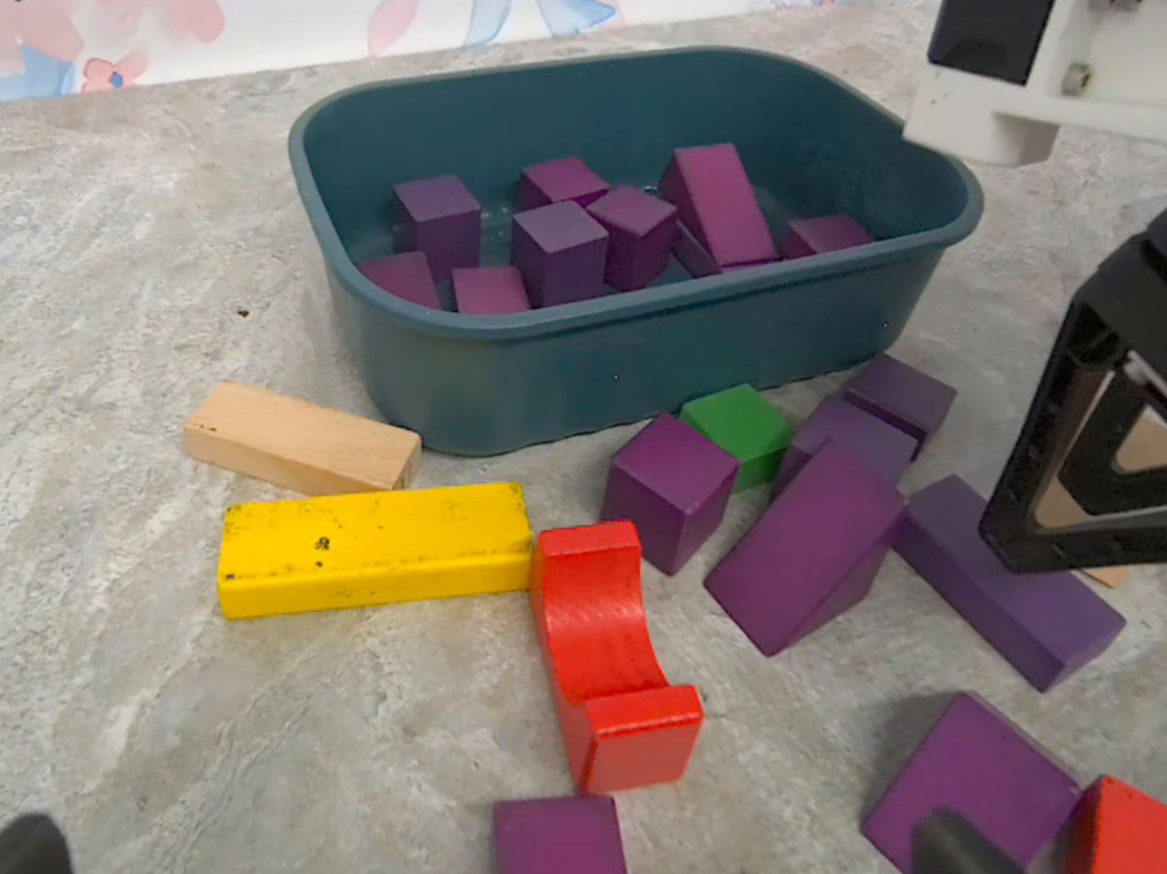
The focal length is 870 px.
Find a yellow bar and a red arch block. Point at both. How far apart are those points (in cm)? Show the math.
Yellow bar: at (342, 550), depth ≈ 24.8 cm
Red arch block: at (627, 712), depth ≈ 20.3 cm
Offset across the image ≈ 7.8 cm
Depth offset = 24.8 - 20.3 = 4.5 cm
Total distance = √(offset across the image² + depth offset²) = √(7.8² + 4.5²) = 9.0 cm
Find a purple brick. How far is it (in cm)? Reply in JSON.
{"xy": [1042, 620], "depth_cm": 24.0}
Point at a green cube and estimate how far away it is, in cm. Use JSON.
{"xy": [731, 416], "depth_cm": 29.6}
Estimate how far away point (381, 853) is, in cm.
20.4
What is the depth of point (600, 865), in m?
0.190
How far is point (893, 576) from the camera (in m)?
0.269
